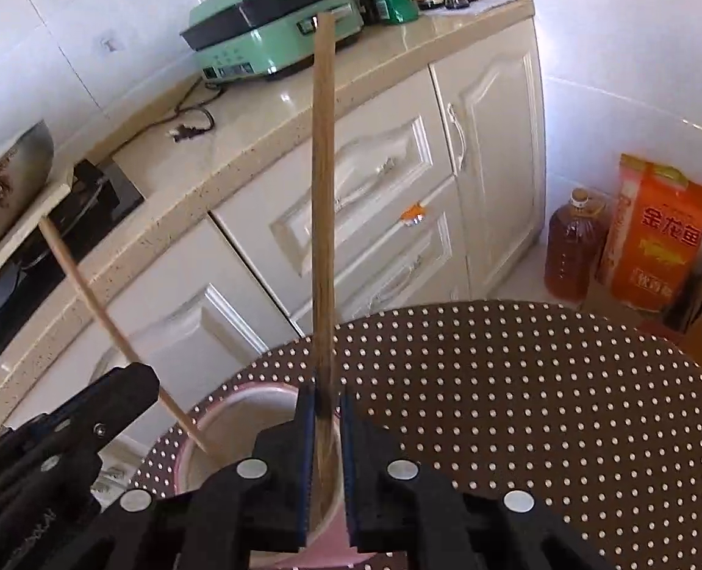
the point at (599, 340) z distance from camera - 9.0 inches
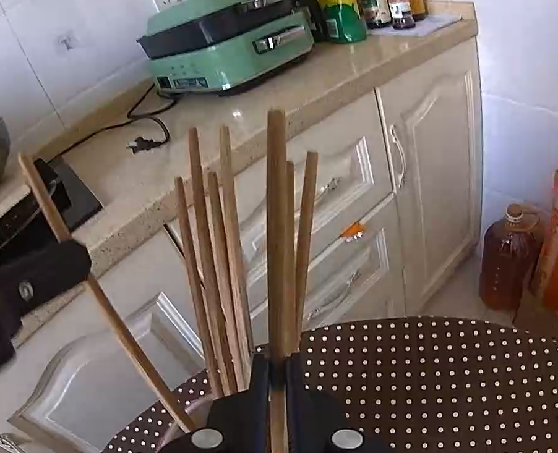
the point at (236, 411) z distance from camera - 3.4 inches
